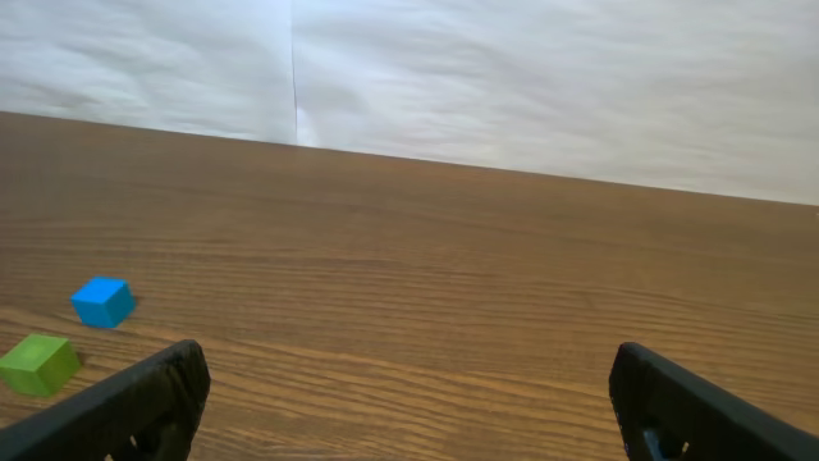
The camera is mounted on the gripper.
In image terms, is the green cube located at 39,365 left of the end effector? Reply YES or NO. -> YES
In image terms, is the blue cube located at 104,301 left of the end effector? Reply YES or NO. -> YES
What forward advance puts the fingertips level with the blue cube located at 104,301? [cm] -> approximately 16.9 cm
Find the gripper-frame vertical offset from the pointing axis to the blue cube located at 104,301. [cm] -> down by 11.5 cm
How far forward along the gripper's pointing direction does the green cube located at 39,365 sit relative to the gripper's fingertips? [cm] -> approximately 10.8 cm
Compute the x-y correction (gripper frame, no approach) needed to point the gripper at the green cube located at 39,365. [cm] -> left by 22.7 cm, down by 11.7 cm
